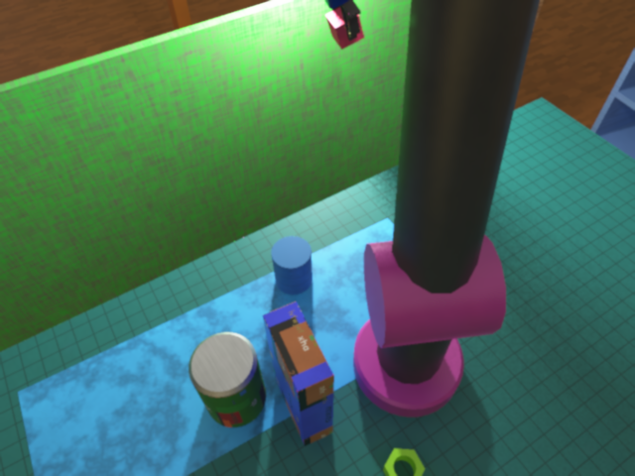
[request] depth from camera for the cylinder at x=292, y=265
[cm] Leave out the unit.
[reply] 65.7
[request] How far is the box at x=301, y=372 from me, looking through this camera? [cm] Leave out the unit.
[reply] 45.4
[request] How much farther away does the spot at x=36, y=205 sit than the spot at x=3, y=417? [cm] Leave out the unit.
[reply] 30.6
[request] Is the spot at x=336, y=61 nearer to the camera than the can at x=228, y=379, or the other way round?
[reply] can at x=228, y=379
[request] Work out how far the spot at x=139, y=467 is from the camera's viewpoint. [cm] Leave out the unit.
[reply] 56.7
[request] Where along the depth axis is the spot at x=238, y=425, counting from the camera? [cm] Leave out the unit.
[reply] 58.6
